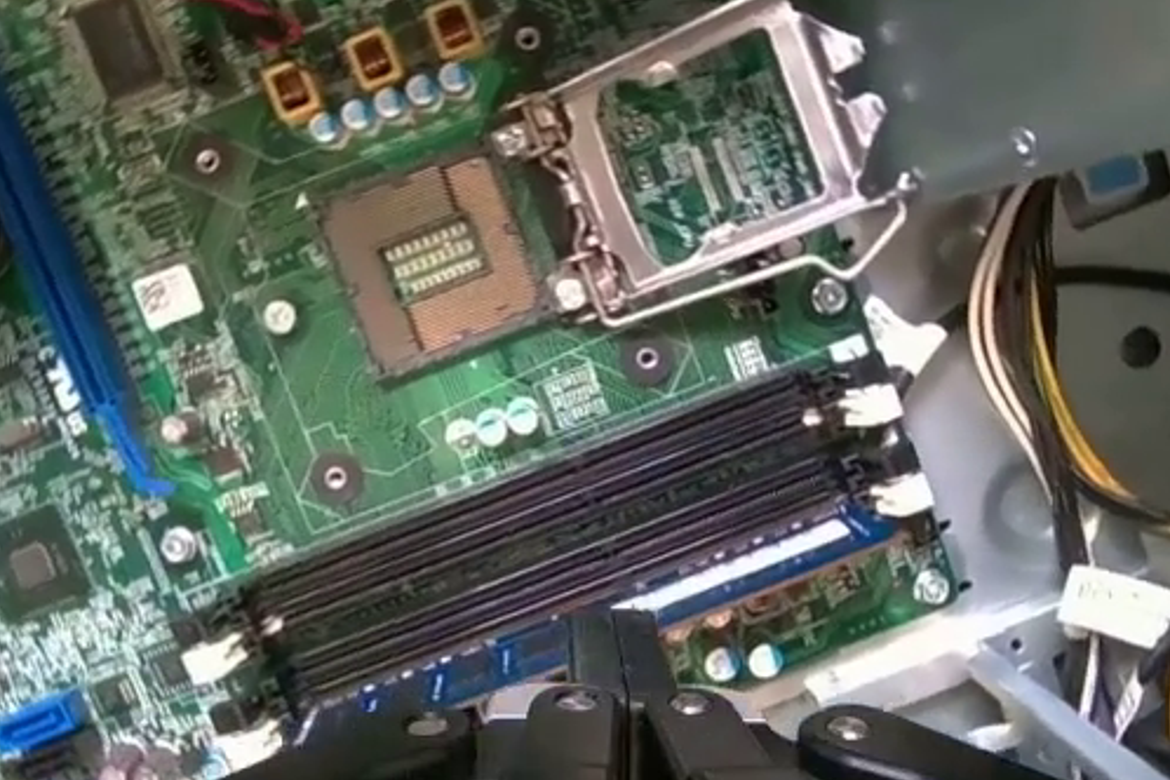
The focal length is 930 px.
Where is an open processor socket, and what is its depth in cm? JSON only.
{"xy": [426, 259], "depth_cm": 20.4}
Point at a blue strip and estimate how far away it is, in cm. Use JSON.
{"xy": [769, 567], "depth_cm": 18.4}
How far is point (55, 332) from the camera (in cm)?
19.4
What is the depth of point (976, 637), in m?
0.22
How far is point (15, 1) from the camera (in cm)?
19.7
